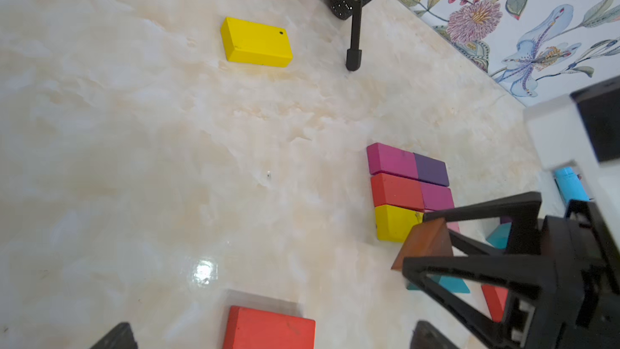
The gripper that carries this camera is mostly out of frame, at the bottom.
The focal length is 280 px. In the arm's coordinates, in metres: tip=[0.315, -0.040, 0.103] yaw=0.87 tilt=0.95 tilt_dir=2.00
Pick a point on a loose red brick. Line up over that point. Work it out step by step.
Loose red brick: at (268, 338)
Going straight down, the gripper lands at: (196, 319)
Error right in the image ≈ 0.042 m
Error up in the image ≈ -0.011 m
Image right, in the arm's axes = (cos(yaw), sin(yaw)) = (cos(0.87), sin(0.87)) = (0.645, 0.764)
Image up, in the arm's axes = (-sin(yaw), cos(yaw)) = (-0.764, 0.645)
Move = error right × image right + error up × image up = 0.042 × (0.645, 0.764) + (-0.011) × (-0.764, 0.645) = (0.035, 0.025) m
Goal = tip + move = (0.315, -0.040) + (0.035, 0.025) = (0.350, -0.015) m
Length of the move = √(0.035² + 0.025²) = 0.043 m
Lined up before the move (within 0.02 m)? 0.043 ≥ 0.02, so no
